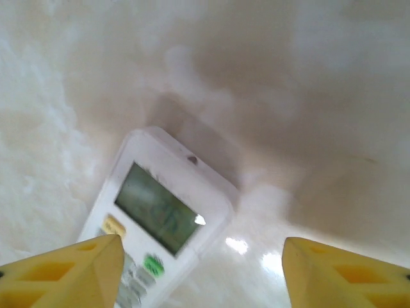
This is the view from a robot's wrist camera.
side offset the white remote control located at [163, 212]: 1.6 centimetres left
